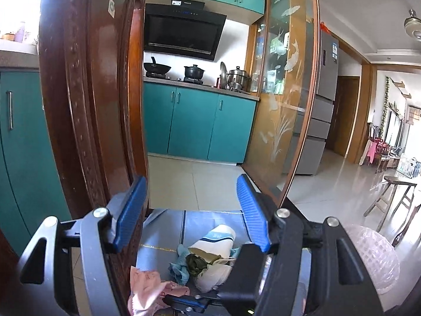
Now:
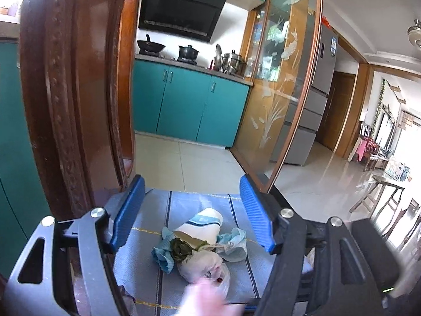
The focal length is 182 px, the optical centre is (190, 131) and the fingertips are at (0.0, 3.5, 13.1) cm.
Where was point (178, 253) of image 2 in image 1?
[194, 267]
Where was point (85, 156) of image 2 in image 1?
[104, 174]
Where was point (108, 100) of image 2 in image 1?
[121, 122]
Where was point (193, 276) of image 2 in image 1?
[208, 288]
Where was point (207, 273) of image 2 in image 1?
[221, 284]
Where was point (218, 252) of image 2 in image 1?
[232, 265]
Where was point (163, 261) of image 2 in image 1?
[178, 275]
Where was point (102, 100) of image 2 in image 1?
[116, 122]
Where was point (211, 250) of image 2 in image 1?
[225, 263]
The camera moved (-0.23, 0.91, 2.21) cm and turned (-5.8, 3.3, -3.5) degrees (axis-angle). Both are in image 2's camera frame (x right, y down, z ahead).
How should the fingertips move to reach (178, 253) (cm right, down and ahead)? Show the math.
In image 1: (194, 267)
Lens distortion: too large to triangulate
Estimated depth ~ 23.7 cm
Right of the camera ~ -1.9 cm
Down from the camera ~ 19.0 cm
From the fingertips = (right, down, depth) - fingertips = (-1.9, 19.0, 23.7) - (0.0, 3.5, 13.1) = (-1.9, 15.5, 10.6) cm
Is that point where the fingertips would close? no
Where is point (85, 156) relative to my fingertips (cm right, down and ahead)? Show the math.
In image 1: (104, 174)
Lens distortion: too large to triangulate
Estimated depth ~ 15.0 cm
Right of the camera ~ -10.0 cm
Down from the camera ~ 2.4 cm
From the fingertips = (right, down, depth) - fingertips = (-10.0, 2.4, 15.0) - (0.0, 3.5, 13.1) = (-10.0, -1.1, 1.9) cm
Is that point where the fingertips would close? no
